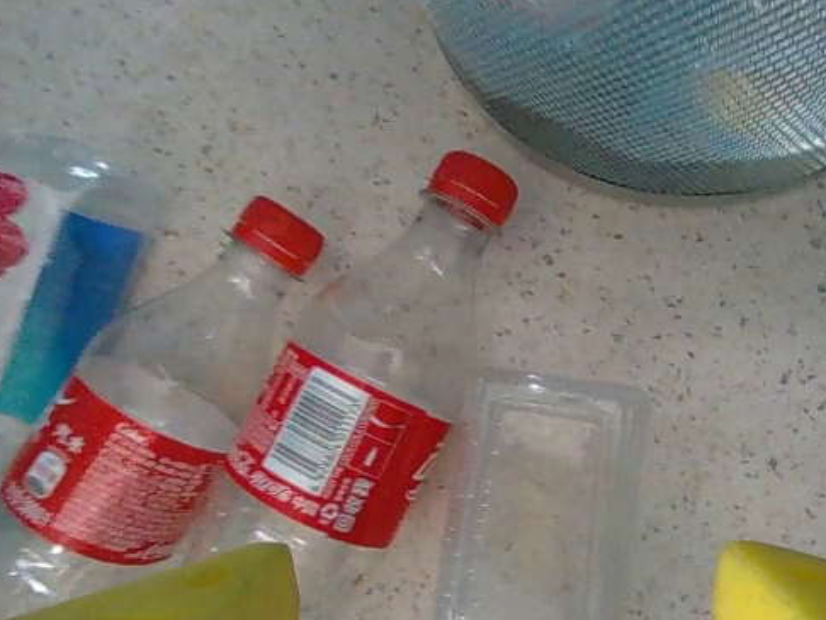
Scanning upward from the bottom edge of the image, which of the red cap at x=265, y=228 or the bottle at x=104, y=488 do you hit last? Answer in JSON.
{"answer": "the red cap"}
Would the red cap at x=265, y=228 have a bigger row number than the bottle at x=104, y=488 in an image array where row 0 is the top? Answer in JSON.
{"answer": "no"}
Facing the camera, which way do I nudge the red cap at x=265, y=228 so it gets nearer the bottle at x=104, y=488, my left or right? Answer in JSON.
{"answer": "right"}
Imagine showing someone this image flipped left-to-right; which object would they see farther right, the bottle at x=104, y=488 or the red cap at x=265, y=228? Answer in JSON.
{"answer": "the bottle"}
